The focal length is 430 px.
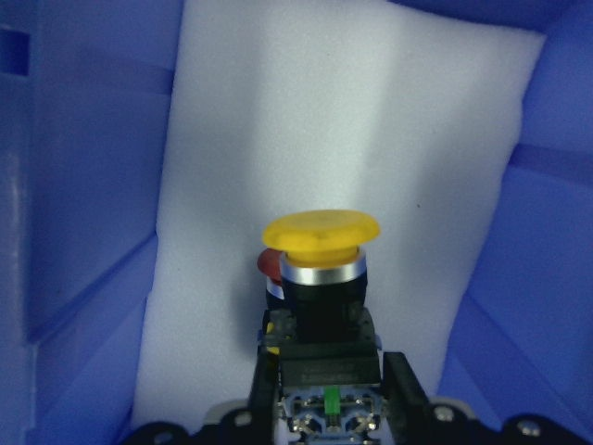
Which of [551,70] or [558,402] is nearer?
[558,402]

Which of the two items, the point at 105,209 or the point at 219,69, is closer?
the point at 105,209

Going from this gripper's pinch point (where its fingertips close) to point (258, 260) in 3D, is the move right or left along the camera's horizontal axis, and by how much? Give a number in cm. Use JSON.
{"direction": "left", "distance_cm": 3.1}

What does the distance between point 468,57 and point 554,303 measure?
12.0 centimetres

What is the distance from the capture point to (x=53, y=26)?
0.359ft

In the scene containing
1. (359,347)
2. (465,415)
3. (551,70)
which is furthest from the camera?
(551,70)

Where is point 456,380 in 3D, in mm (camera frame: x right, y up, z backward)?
(86, -87, -236)

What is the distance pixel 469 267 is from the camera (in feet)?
0.77

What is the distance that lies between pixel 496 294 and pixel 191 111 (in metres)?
0.17

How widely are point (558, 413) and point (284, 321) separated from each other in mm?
107

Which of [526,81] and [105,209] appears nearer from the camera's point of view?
[105,209]

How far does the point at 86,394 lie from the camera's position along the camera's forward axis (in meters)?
0.17

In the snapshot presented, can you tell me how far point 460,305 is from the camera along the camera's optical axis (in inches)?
9.48

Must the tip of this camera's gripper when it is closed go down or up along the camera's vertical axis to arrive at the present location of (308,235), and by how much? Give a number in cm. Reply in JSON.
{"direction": "up", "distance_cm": 5.4}

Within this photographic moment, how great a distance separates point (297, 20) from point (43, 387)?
181 mm

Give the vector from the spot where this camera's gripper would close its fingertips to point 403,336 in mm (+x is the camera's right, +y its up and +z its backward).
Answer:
(48, -8, -86)

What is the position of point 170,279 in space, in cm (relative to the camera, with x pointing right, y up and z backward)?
(-7.0, -3.1, -23.5)

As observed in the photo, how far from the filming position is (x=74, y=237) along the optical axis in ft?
0.46

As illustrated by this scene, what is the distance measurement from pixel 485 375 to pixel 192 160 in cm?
18.0

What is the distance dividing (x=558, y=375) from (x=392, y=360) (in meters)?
0.07

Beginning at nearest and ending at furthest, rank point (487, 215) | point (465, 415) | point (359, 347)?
1. point (465, 415)
2. point (359, 347)
3. point (487, 215)

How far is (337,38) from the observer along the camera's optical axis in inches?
8.11

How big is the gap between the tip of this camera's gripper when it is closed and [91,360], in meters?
0.10

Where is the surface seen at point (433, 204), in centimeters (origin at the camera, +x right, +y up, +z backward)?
(7.1, 1.0, -22.7)

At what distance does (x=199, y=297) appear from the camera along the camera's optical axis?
0.24 metres

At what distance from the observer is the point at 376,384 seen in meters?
0.14

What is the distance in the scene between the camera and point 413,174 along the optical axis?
22.3 cm
